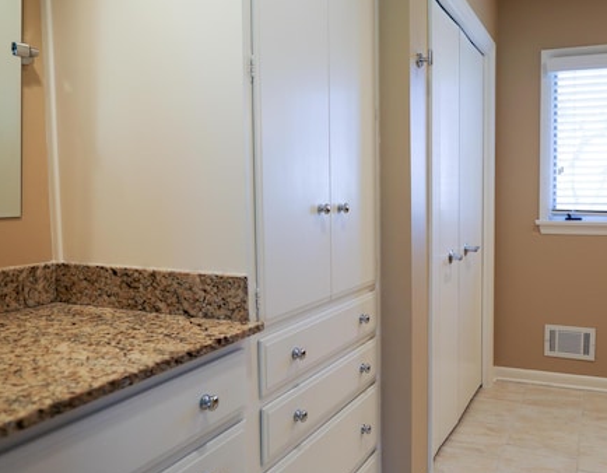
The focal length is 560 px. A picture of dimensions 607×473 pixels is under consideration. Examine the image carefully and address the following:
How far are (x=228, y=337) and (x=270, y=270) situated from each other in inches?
9.7

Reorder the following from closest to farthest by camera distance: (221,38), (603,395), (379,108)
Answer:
(221,38)
(379,108)
(603,395)

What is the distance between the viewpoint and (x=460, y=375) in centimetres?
303

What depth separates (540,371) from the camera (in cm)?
363

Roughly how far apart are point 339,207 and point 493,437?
184 centimetres

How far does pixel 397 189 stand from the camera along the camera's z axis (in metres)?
2.00

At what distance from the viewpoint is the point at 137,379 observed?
0.94 meters

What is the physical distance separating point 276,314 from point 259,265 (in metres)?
0.15

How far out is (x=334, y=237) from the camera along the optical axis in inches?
66.8

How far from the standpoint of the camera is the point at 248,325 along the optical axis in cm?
129

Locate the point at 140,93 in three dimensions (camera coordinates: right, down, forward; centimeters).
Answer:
(-40, -36, 142)

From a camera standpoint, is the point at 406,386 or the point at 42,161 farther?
the point at 406,386

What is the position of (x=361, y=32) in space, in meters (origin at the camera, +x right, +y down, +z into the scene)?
(0.20, -0.68, 1.88)

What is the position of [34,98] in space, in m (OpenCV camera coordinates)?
(-0.71, -0.37, 1.53)

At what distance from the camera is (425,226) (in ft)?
7.12

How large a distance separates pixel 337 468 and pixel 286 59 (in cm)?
121

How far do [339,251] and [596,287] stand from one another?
8.10 ft

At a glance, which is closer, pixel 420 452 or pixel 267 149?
pixel 267 149

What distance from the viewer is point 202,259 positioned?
1.36 metres

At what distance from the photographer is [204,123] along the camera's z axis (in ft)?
4.36

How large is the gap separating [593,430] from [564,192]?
58.2 inches

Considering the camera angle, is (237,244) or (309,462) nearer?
(237,244)

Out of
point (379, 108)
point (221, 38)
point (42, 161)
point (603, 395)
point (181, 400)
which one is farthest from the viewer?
point (603, 395)
